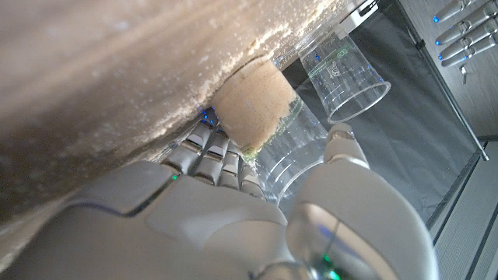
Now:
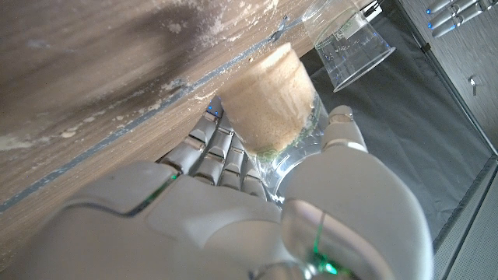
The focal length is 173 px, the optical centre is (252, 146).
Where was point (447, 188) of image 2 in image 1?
[434, 185]
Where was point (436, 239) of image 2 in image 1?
hidden
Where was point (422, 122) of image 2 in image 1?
[414, 122]
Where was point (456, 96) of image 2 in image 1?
[447, 93]
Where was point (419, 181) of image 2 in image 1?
[407, 180]
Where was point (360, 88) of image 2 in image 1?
hidden
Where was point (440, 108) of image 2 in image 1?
[431, 107]
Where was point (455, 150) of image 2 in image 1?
[443, 147]
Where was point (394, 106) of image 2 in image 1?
[387, 108]
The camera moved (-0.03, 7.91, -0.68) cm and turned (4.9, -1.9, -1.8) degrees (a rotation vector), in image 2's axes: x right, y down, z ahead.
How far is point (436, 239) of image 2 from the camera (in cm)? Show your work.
Match in image 1: hidden, so can't triangulate
Estimated depth ≈ 65.8 cm
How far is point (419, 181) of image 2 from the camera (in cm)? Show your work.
Match in image 1: (407, 180)
Lens distortion: small
Without the rotation = (407, 180) rotated by (-4.9, 1.9, 1.8) degrees = (420, 202)
Parallax in y = 202 − 181 = 21 px
Pixels from centre = 202 − 146 = 56 px
Depth = (focal length × move down − pixels from centre × move ahead) / parallax = (173 × 7.91 − 56 × (-0.68)) / 21 = (1368.43 − (-38.08)) / 21 = 1406.51 / 21 = 67.0 cm
